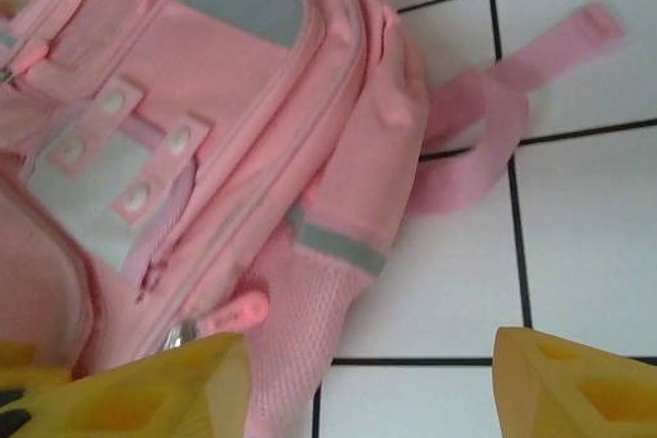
Question: Please say if the loose strap seen at column 497, row 104 is on the left or right of the tool.
Answer: right

Question: tcp to the loose strap seen at column 497, row 104 along the approach axis, how far
Use centimetres. Roughly is fine.
Answer: 17

